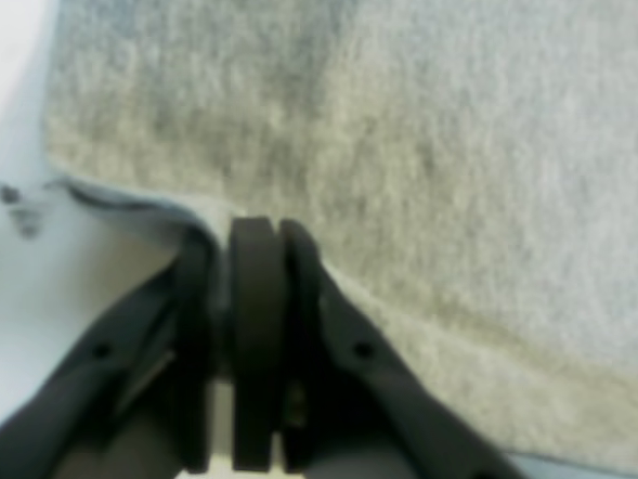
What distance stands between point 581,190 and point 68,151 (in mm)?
164

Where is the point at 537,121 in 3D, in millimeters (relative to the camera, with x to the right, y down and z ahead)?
(70, -38, 208)

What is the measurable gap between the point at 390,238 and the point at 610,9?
0.427 ft

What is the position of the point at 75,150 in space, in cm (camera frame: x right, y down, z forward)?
(-5.9, -2.2, 13.9)

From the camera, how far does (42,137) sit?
0.445ft

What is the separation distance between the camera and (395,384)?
8.1 cm

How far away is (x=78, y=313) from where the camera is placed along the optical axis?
0.431 feet

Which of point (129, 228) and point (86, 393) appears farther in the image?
point (129, 228)

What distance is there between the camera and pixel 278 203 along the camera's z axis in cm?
15.9

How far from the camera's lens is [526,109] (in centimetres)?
20.7

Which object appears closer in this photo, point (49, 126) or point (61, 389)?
point (61, 389)

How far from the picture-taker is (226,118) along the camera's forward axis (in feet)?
0.517

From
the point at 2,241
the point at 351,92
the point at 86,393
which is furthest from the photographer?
the point at 351,92

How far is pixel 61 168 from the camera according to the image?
0.136 metres

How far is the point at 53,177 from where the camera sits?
0.135 meters

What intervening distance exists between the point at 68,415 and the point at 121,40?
0.360 ft

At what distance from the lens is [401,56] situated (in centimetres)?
18.8

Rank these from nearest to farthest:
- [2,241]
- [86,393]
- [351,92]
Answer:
[86,393]
[2,241]
[351,92]

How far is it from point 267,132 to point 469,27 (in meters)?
0.082

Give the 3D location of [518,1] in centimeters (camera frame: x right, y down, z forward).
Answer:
(6.5, -7.8, 21.4)

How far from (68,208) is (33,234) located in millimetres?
10

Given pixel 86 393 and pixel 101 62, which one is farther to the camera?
pixel 101 62

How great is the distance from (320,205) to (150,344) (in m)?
0.086
